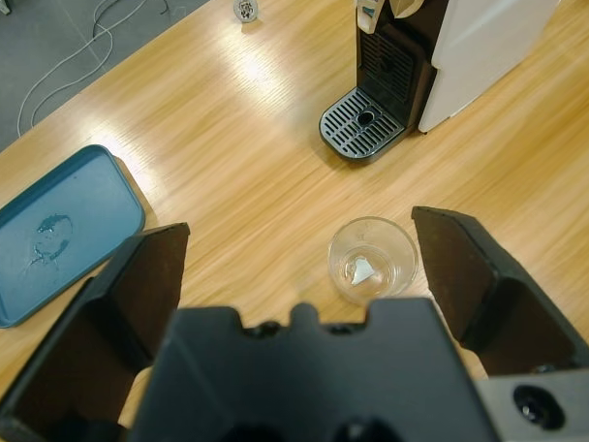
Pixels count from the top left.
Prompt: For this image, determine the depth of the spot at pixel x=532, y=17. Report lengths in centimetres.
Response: Estimated at 28.5 centimetres.

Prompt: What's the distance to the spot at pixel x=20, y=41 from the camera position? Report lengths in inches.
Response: The spot at pixel x=20, y=41 sits about 74.7 inches away.

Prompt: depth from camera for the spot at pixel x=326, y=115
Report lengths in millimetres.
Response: Around 356 millimetres.

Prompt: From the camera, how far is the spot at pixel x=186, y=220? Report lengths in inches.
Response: It's roughly 14.4 inches from the lens.

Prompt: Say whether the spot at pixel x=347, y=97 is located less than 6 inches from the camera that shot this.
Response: Nope

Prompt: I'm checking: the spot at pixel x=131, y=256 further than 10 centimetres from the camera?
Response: Nope

